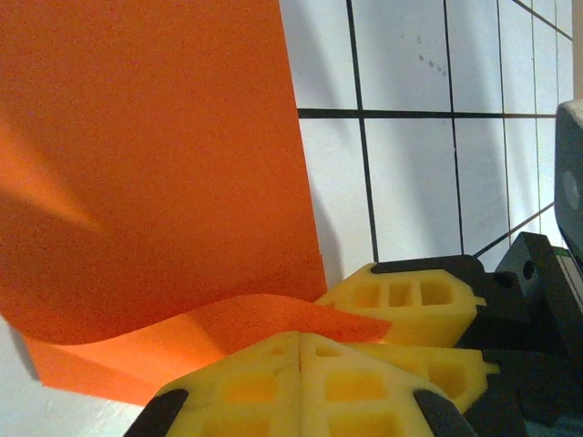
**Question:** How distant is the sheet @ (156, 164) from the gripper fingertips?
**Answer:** Around 64 millimeters, I'd say.

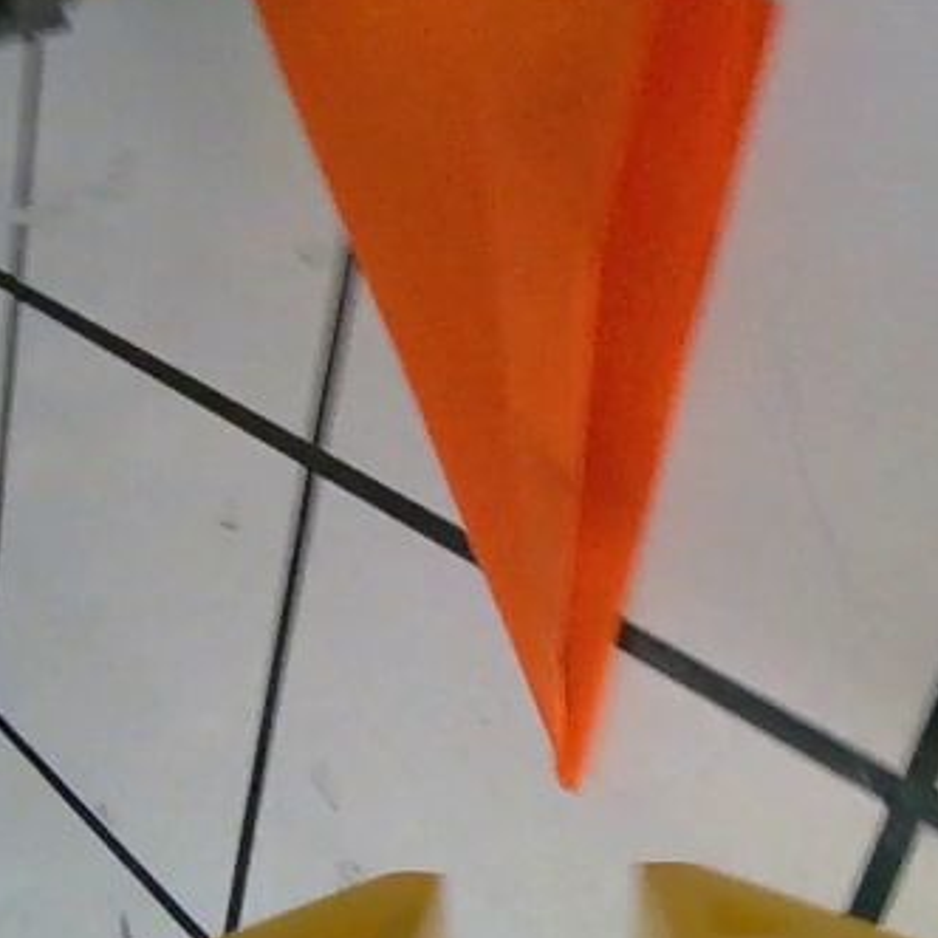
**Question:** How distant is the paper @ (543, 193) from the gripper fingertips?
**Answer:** Around 85 millimeters, I'd say.

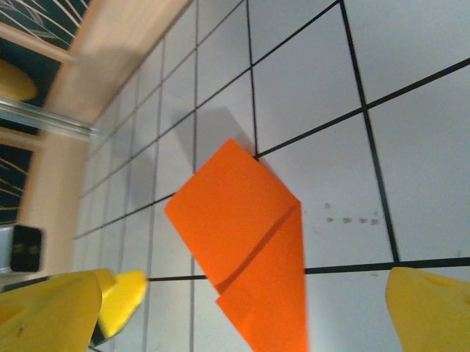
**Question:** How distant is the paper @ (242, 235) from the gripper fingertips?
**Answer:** Around 143 millimeters, I'd say.

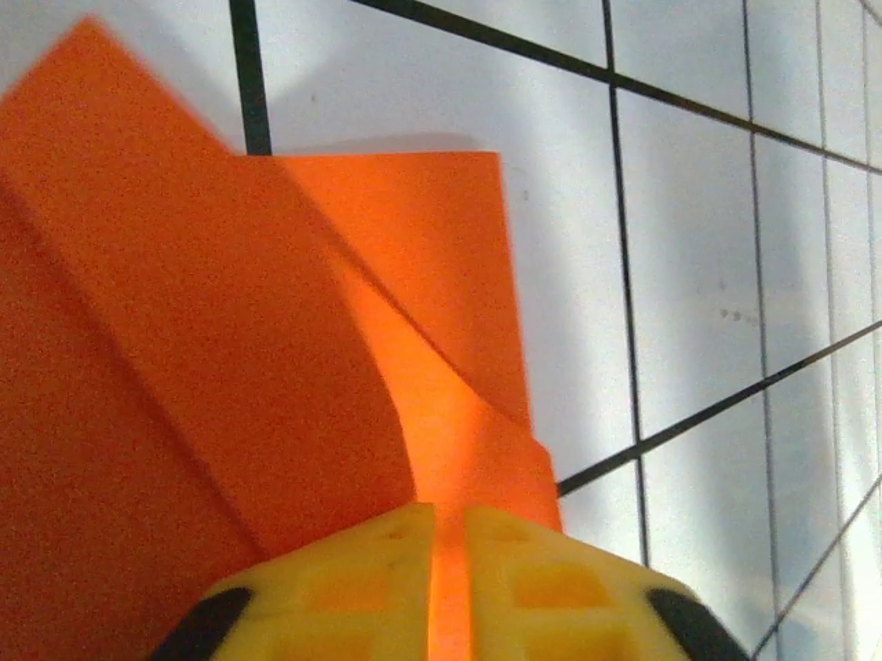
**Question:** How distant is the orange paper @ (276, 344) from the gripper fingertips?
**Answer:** Around 43 millimeters, I'd say.

